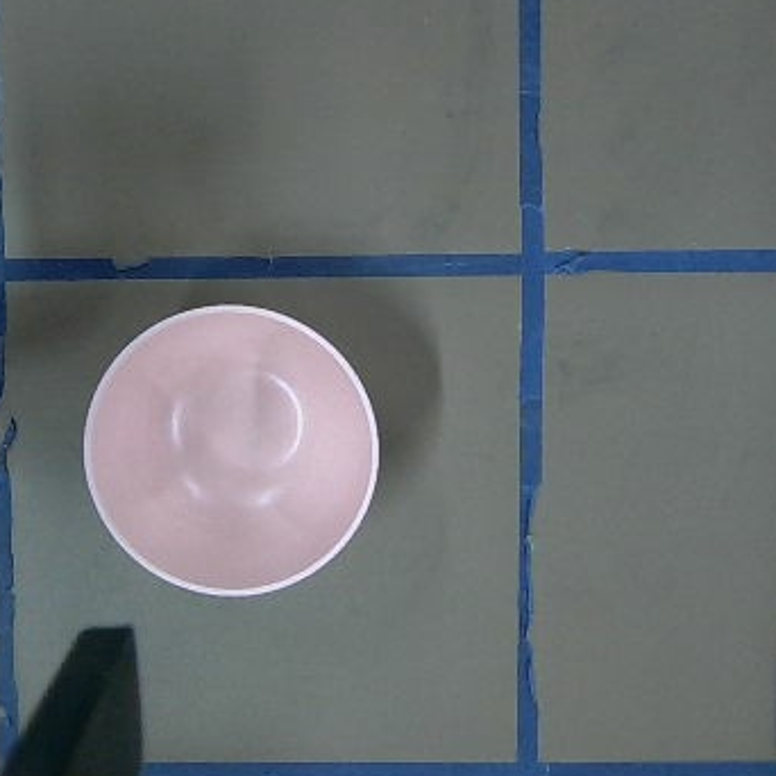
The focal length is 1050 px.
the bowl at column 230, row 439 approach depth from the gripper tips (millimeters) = 310
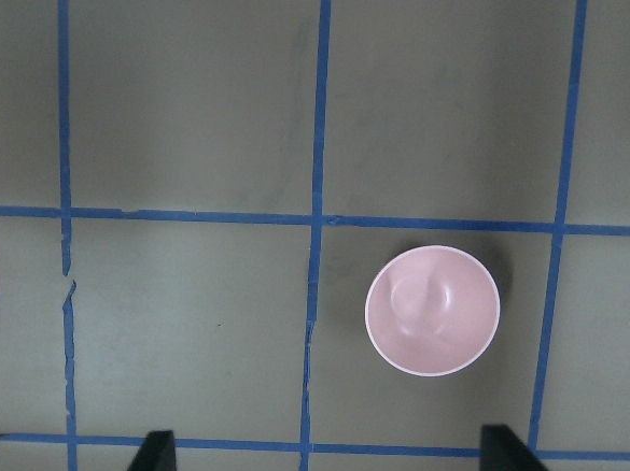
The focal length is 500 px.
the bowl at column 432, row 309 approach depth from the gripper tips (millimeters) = 336
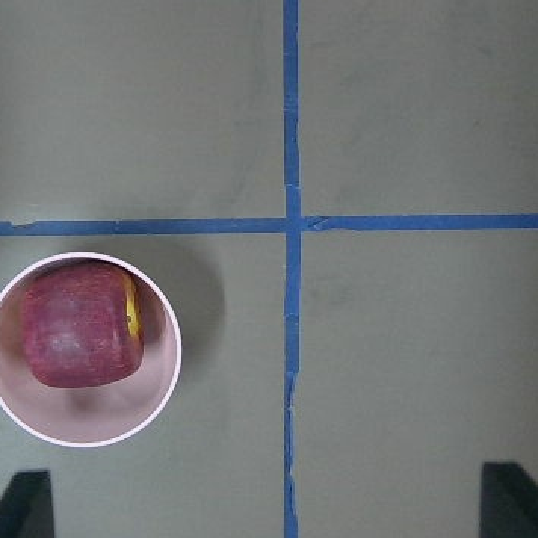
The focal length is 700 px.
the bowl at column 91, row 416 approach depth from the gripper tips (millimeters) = 281
